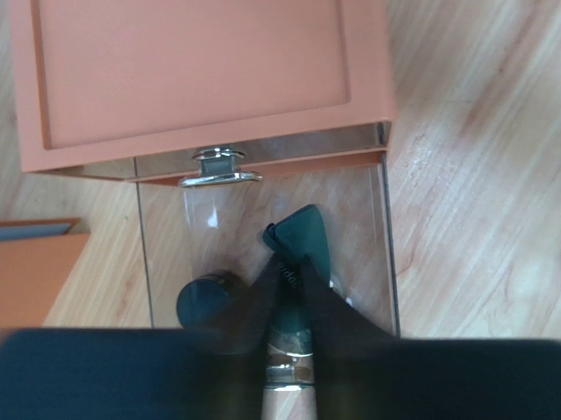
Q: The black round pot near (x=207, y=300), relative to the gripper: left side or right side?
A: Left.
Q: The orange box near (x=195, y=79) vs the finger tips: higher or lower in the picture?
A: Higher.
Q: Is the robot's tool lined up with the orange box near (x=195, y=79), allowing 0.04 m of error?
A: No.
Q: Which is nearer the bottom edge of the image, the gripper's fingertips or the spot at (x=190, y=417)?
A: The spot at (x=190, y=417).
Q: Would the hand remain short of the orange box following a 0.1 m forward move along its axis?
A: No.
